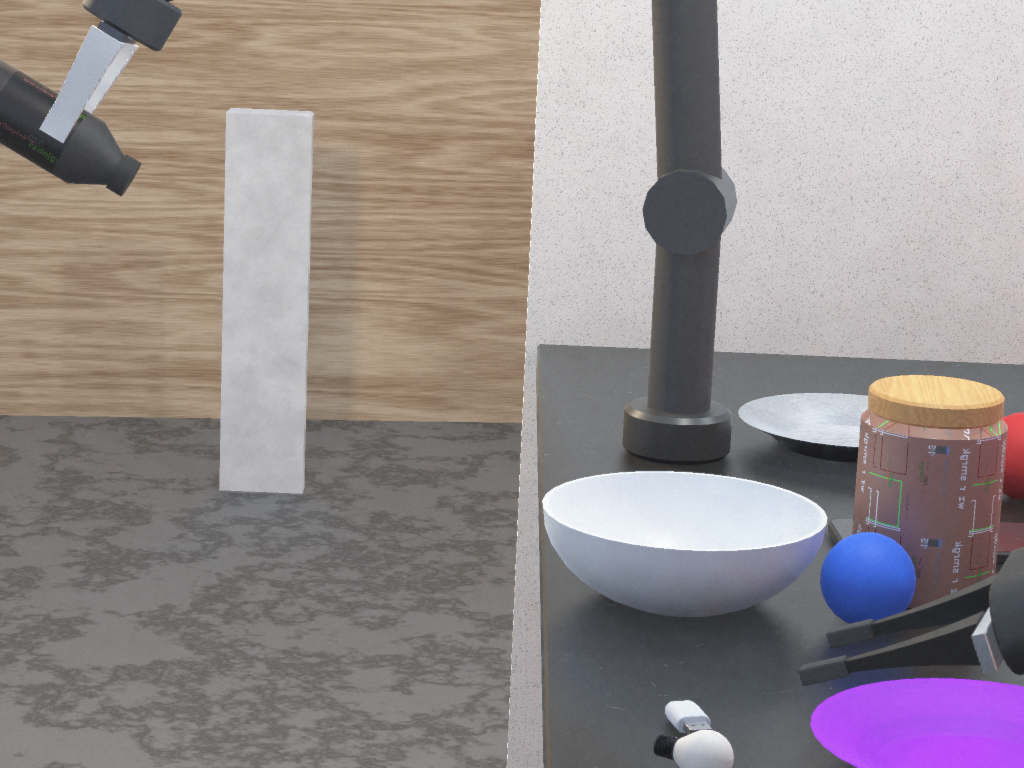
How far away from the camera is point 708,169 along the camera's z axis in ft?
6.25

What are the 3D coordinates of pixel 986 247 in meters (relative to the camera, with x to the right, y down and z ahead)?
(0.410, -0.118, 2.295)

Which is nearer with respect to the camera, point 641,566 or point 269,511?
point 641,566

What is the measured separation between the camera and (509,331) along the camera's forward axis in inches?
186.50

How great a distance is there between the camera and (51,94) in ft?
6.55

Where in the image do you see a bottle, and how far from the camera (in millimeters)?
(69, 157), 1987 millimeters

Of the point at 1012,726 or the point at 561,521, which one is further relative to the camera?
the point at 561,521

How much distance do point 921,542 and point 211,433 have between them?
311.0 centimetres

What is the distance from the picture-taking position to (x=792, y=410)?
206.2 cm

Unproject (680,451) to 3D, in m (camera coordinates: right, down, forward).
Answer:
(0.123, 0.049, 1.931)

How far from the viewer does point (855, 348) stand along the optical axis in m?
2.32

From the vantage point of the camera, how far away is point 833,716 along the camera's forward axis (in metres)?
1.38

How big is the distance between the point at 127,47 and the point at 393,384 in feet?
8.87

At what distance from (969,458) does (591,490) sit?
0.793 feet

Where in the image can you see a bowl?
(687, 525)

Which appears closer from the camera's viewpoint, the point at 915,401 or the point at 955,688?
the point at 955,688

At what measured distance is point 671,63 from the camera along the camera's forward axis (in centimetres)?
188.8

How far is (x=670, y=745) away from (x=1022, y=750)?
7.62 inches

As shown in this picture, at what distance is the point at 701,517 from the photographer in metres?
1.69
